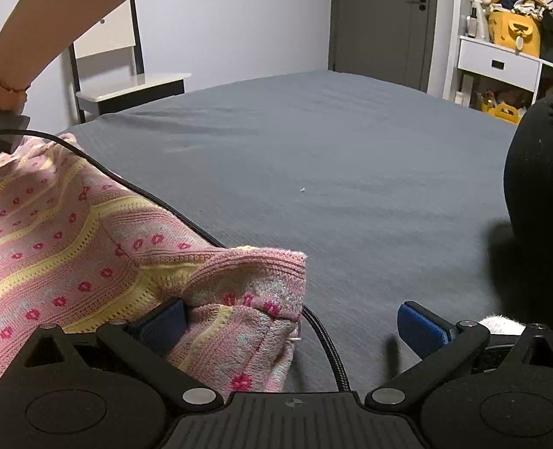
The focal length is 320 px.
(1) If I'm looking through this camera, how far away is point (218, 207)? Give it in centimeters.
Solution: 25.7
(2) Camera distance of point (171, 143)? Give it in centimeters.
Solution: 38.1
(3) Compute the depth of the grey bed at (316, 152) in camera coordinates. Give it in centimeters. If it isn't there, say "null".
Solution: 35.7
